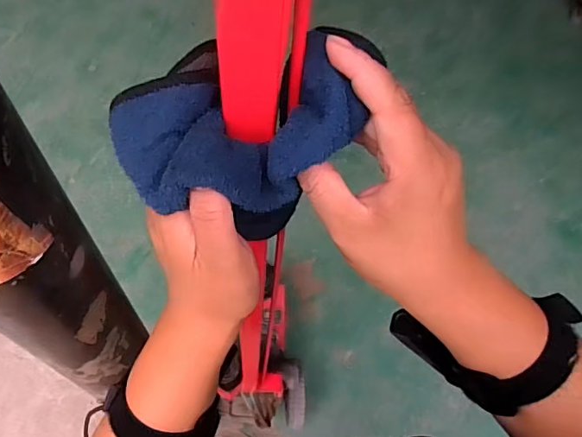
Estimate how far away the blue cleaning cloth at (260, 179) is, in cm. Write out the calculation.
Opposite edges: (109, 118), (369, 118)
Physical size ≈ 14.0 cm
Apparent size = 369 − 109 = 260 px
Focal length ≈ 480 px
Depth = focal length × physical size / apparent size = 480 × 14.0 / 260 = 25.8 cm
